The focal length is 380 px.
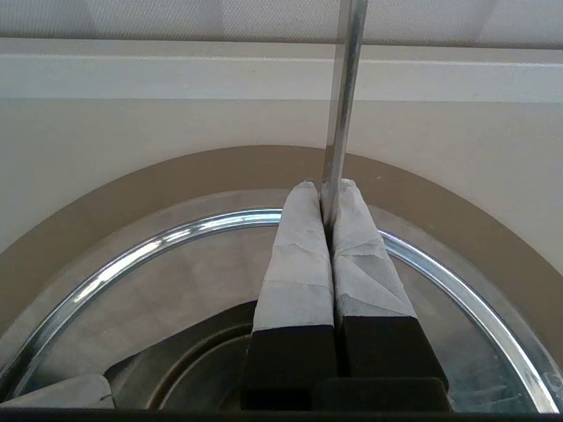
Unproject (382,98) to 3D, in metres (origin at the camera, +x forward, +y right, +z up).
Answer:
(0.221, 0.059, 0.065)

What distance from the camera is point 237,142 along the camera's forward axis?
19.5 cm

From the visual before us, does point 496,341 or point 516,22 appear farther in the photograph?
point 516,22

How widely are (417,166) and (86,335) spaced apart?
0.169 m

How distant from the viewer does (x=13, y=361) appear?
138 millimetres

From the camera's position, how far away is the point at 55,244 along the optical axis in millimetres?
161

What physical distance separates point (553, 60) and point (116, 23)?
25.1 cm

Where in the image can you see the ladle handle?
(342, 93)

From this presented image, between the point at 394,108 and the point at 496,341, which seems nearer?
the point at 496,341

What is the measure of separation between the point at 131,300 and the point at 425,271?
12.5 centimetres

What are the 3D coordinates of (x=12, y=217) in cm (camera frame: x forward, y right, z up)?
(16.9, -11.8, -0.3)

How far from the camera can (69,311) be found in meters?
0.148

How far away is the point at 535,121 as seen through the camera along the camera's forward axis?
0.214 meters

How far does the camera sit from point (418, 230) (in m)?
0.170

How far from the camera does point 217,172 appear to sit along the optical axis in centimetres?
18.3

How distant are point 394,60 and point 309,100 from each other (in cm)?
5.3

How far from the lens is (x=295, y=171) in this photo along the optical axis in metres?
0.185
